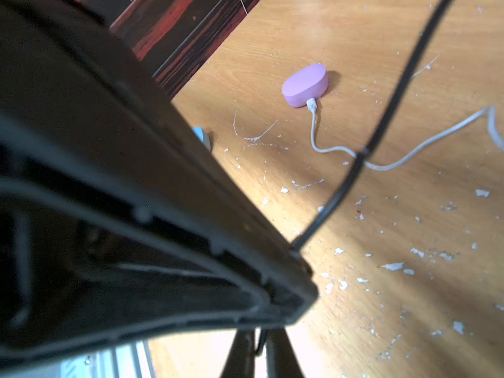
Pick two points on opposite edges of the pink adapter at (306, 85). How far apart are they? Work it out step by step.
Physical size ≈ 4.1 cm
Edge pixels: (298, 71), (313, 97)
Apparent size = sqrt((313 - 298)^2 + (97 - 71)^2) = 30 px
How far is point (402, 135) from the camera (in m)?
0.210
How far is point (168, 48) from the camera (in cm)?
54.2
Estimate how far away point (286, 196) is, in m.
0.242
